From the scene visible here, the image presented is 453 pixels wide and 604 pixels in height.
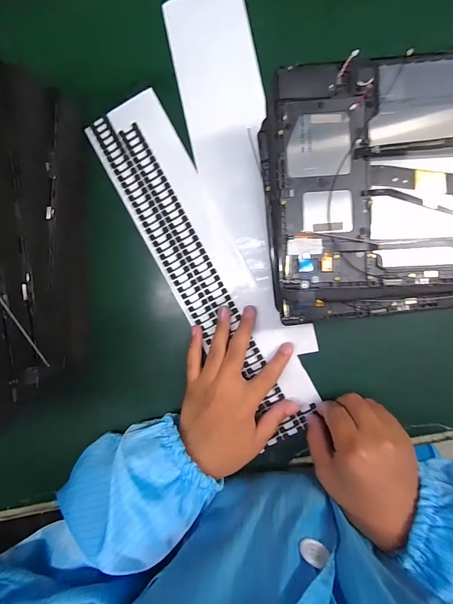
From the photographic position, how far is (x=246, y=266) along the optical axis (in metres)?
0.303

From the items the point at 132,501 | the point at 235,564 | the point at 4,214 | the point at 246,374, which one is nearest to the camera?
the point at 235,564

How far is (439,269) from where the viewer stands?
21.3 centimetres

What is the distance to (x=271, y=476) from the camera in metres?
0.274

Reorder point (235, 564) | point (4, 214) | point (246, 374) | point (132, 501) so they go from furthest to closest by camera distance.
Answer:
point (246, 374) → point (132, 501) → point (4, 214) → point (235, 564)

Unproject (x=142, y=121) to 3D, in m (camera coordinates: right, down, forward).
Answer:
(-0.079, -0.168, 0.306)

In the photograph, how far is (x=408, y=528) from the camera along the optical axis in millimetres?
220

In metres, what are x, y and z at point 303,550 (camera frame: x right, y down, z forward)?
(0.048, 0.155, 0.205)

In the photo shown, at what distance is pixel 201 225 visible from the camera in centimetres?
30.5

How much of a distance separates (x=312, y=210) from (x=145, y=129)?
0.186m

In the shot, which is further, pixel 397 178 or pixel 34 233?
pixel 34 233

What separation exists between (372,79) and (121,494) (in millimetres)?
338

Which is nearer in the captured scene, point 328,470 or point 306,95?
point 306,95

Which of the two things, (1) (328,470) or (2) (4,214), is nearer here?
(2) (4,214)

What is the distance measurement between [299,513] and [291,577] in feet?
0.159

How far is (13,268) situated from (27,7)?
0.854ft

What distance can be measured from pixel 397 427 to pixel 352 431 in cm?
4.9

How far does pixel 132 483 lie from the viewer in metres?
0.250

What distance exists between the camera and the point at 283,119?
22.2 centimetres

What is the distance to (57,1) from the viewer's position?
0.316 m

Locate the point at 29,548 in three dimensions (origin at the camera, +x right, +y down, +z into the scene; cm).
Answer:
(-17.2, 21.6, 28.6)

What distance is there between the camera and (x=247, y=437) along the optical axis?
0.271 m

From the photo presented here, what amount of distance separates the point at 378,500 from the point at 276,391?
0.372ft
